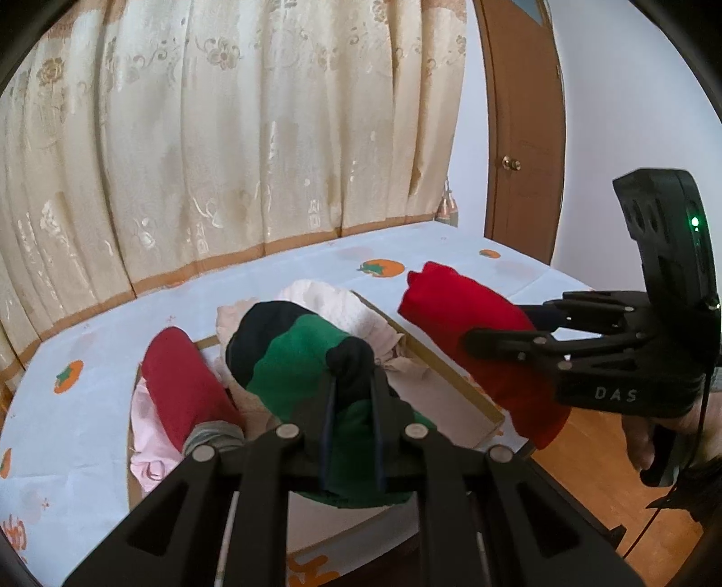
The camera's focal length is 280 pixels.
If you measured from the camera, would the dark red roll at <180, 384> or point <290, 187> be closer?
dark red roll at <180, 384>
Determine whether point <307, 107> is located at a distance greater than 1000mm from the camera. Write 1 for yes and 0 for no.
0
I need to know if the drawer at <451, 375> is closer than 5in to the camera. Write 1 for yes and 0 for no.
0
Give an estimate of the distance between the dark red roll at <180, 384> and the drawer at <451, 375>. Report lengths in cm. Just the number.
24.0
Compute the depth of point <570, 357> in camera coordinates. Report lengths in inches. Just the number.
3.9
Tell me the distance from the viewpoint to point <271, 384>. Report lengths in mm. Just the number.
126
